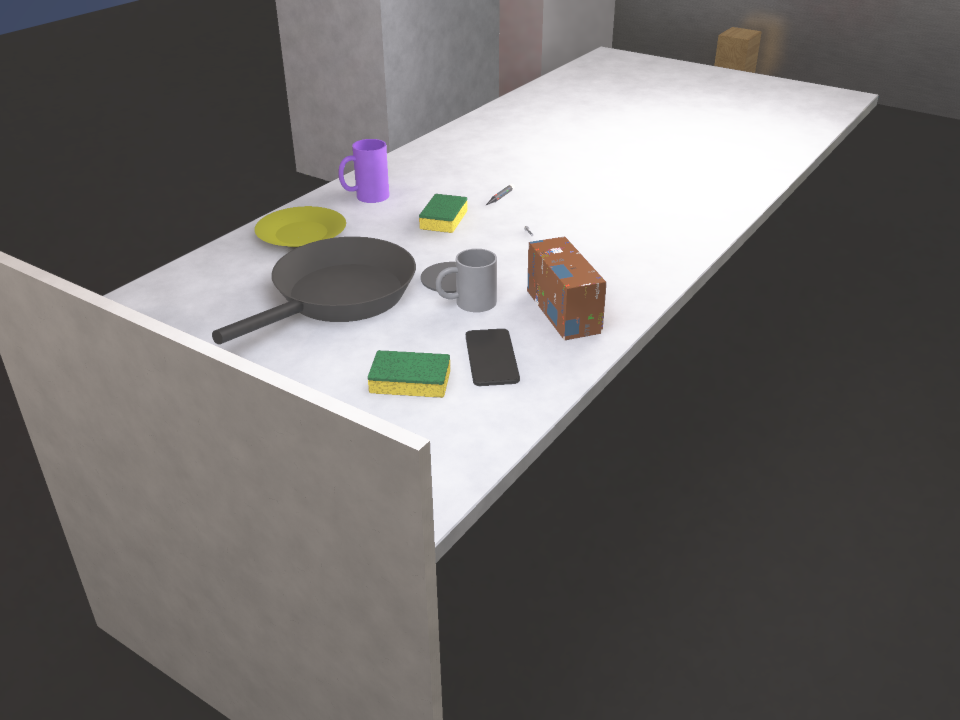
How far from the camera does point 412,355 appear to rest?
4.461 feet

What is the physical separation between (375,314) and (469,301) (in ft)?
0.505

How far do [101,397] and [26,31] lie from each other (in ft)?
16.481

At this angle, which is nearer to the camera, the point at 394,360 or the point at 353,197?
the point at 394,360

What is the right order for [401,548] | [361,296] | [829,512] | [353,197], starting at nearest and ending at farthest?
[401,548] < [361,296] < [353,197] < [829,512]

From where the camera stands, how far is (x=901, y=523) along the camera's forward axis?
203.7 cm

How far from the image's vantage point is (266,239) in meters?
1.702

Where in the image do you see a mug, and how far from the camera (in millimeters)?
(368, 171), 1831 millimeters

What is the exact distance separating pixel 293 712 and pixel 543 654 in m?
0.505

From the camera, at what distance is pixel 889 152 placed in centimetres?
381.5

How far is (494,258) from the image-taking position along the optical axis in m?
1.506

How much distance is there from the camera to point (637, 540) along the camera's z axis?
6.556 ft

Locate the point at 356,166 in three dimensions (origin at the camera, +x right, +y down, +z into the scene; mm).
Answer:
(-245, -384, 1838)

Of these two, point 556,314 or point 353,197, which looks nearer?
point 556,314

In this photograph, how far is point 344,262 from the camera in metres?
1.646

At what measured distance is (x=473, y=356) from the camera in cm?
139.5

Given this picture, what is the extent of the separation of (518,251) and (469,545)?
0.672m

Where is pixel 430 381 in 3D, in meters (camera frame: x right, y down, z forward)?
(-0.070, 0.030, 1.306)
